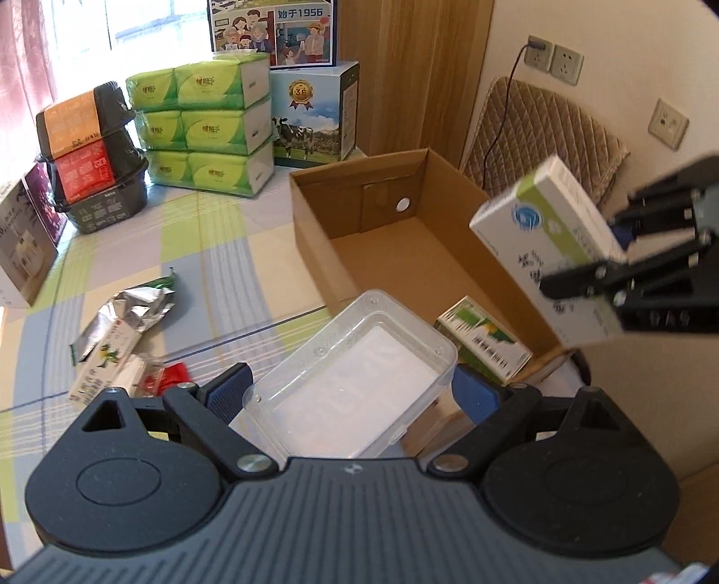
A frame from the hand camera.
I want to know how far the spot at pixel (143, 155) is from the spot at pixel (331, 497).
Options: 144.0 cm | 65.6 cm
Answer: 65.6 cm
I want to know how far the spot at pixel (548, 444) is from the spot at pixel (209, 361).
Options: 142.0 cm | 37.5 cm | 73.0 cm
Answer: 37.5 cm
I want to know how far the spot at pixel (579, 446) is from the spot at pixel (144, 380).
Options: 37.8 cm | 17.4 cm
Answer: 37.8 cm
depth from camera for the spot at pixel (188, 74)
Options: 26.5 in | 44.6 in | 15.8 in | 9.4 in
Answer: 15.8 in
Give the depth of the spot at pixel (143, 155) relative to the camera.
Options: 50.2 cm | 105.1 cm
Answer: 50.2 cm
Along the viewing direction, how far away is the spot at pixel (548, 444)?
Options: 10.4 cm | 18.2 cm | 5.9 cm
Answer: 5.9 cm
